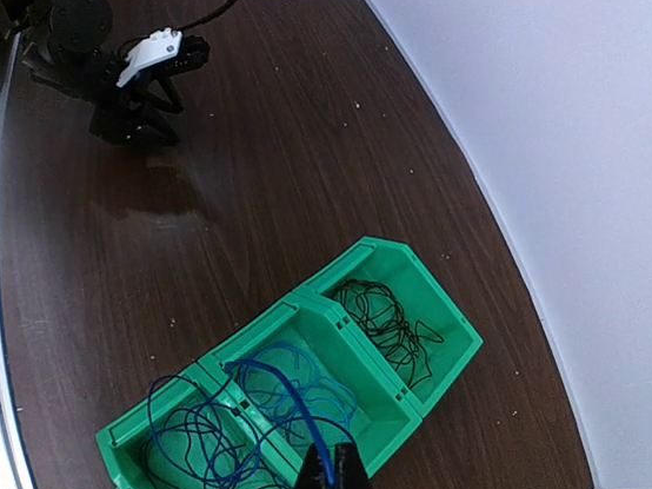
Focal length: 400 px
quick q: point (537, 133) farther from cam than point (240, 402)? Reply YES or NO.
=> YES
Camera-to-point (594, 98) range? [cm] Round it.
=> 45 centimeters
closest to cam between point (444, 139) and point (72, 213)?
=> point (72, 213)
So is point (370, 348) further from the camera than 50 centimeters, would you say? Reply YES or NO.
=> NO
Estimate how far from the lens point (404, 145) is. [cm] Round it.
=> 62 centimeters
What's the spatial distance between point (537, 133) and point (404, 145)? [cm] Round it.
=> 22 centimeters
